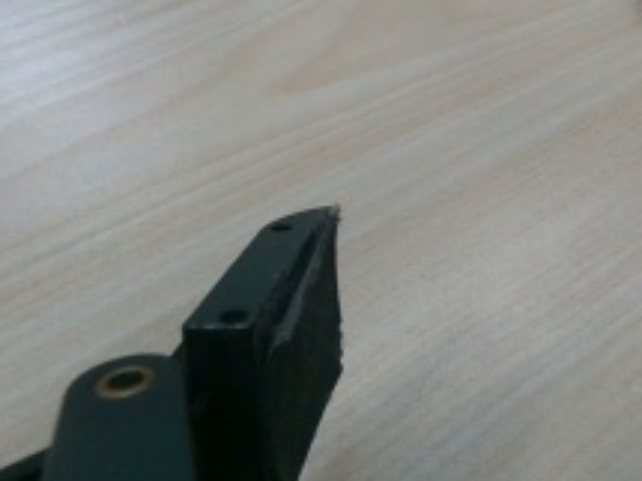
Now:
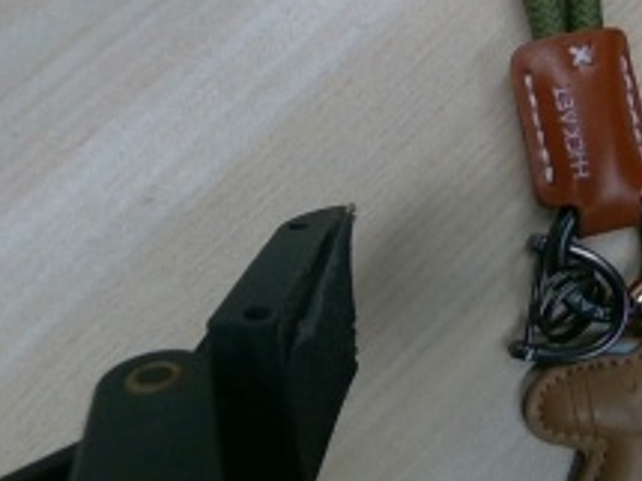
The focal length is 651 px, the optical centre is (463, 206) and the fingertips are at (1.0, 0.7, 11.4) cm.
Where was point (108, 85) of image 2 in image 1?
[424, 107]
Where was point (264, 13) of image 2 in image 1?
[531, 85]
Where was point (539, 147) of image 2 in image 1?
out of view
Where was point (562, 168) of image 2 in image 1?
out of view
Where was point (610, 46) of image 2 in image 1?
out of view
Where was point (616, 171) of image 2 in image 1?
out of view
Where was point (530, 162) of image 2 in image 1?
out of view
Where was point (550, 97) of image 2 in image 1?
out of view
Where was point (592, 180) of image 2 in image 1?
out of view
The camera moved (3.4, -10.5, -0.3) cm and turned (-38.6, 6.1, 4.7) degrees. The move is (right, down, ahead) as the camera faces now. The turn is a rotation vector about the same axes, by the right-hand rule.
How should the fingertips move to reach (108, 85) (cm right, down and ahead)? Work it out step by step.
Same point in image 1: (424, 107)
Lens distortion: small
With the camera's turn undone = (424, 107) rotated by (38.6, -6.1, -4.7) degrees = (280, -496)
Parallax in y = -496 - 85 = -581 px
Pixels from centre = -496 - 206 = -702 px
Depth = (focal length × move down - pixels from centre × move ahead) / parallax = (651 × (-10.5) - (-702) × (-0.3)) / (-581) = (-6835.5 - 210.6) / (-581) = -7046.1 / (-581) = 12.1 cm
Right of the camera = (x - centre x) × depth / focal length = (108 - 463) × 12.1 / 651 = -6.6 cm
Down from the camera = (y - centre y) × depth / focal length = (85 - 206) × 12.1 / 651 = -2.2 cm
Offset = (right, down, depth) - fingertips = (-6.6, -2.2, 12.1) - (1.0, 0.7, 11.4) = (-7.6, -2.9, 0.7) cm
Between the fingers? no
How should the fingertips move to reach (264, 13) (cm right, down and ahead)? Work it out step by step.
Same point in image 1: (531, 85)
Lens distortion: small
With the camera's turn undone = (531, 85) rotated by (38.6, -6.1, -4.7) degrees = (435, -549)
Parallax in y = -549 - 13 = -562 px
Pixels from centre = -549 - 206 = -755 px
Depth = (focal length × move down - pixels from centre × move ahead) / parallax = (651 × (-10.5) - (-755) × (-0.3)) / (-562) = (-6835.5 - 226.5) / (-562) = -7062 / (-562) = 12.6 cm
Right of the camera = (x - centre x) × depth / focal length = (264 - 463) × 12.6 / 651 = -3.9 cm
Down from the camera = (y - centre y) × depth / focal length = (13 - 206) × 12.6 / 651 = -3.7 cm
Offset = (right, down, depth) - fingertips = (-3.9, -3.7, 12.6) - (1.0, 0.7, 11.4) = (-4.9, -4.4, 1.2) cm
Between the fingers? no
